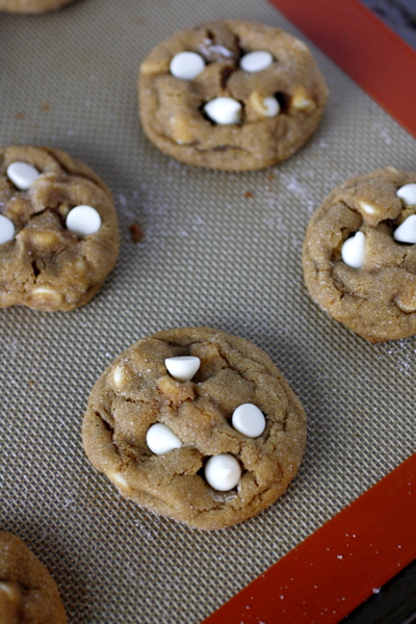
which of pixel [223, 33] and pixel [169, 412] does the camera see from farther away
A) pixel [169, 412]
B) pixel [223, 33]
B) pixel [223, 33]

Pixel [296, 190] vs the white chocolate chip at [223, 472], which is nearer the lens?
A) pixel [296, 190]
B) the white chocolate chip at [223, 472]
B) the white chocolate chip at [223, 472]

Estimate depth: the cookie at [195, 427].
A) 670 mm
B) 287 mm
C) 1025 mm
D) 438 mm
B) 287 mm

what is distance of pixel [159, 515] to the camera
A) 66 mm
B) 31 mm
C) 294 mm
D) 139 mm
C) 294 mm

